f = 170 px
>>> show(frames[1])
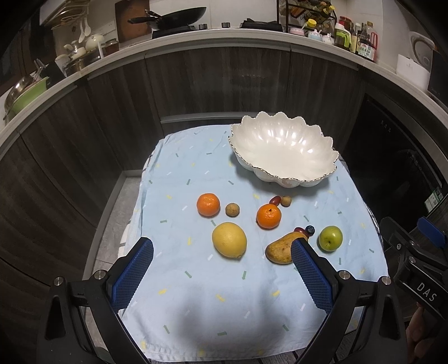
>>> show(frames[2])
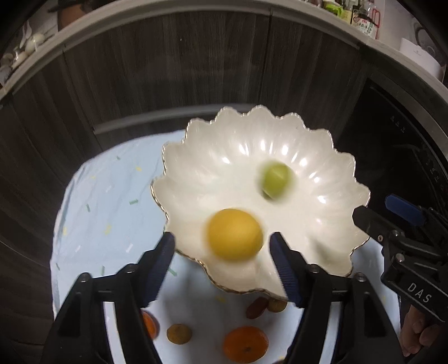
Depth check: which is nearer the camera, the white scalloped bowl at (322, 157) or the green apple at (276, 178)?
It looks like the green apple is nearer.

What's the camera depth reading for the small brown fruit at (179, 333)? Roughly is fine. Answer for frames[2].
I'd estimate 13 centimeters.

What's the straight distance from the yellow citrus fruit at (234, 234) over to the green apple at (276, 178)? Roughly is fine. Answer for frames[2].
Best guess: 10 centimeters.

